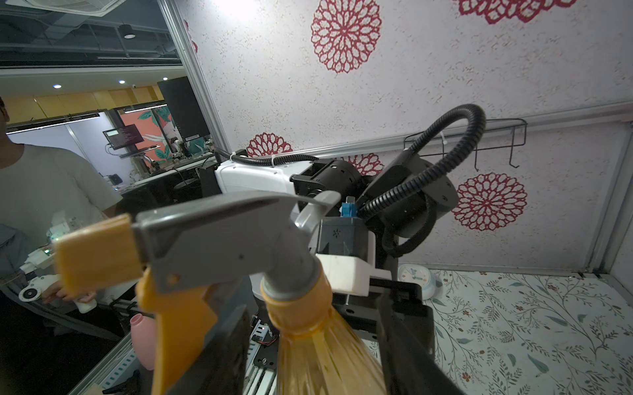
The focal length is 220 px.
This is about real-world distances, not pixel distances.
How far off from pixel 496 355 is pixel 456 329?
0.244ft

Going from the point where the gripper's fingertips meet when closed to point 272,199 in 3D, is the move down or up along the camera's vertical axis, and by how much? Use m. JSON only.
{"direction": "up", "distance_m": 0.049}

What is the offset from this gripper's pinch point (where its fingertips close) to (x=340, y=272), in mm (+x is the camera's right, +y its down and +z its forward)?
(16, -4, 44)

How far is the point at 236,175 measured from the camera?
339 mm

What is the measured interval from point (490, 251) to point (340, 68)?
0.658m

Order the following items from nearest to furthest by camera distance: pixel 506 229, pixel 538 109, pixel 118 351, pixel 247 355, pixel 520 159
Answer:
pixel 247 355, pixel 538 109, pixel 520 159, pixel 506 229, pixel 118 351

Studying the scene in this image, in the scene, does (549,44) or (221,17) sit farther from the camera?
(221,17)

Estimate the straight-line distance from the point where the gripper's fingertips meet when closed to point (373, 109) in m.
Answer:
0.583

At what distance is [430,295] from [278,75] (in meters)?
0.694

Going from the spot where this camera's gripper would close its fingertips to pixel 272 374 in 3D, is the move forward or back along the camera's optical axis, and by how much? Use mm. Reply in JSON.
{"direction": "forward", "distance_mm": 423}

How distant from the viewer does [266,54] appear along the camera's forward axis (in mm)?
623

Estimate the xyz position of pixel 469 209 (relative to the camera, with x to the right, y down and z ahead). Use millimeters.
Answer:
(442, 43, 627)

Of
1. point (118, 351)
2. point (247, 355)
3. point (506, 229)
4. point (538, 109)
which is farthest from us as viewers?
point (118, 351)

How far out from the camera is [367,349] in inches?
4.12

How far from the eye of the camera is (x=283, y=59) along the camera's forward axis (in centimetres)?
61.3

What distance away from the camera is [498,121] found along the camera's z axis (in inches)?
19.86

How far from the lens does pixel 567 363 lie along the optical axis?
1.356 ft

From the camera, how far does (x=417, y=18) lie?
0.485m

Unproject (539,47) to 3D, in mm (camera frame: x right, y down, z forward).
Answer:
(455, -274, 444)

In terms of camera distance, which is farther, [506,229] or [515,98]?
[506,229]

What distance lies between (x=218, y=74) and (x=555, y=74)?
2.771 feet

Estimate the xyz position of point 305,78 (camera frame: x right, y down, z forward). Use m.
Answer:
(-0.023, -0.299, 0.615)

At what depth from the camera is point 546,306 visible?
50.3 cm

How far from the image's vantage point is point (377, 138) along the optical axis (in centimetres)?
62.0

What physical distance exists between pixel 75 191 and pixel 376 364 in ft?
4.184

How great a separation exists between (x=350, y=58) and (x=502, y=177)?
0.482 metres

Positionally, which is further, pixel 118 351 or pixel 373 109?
pixel 118 351
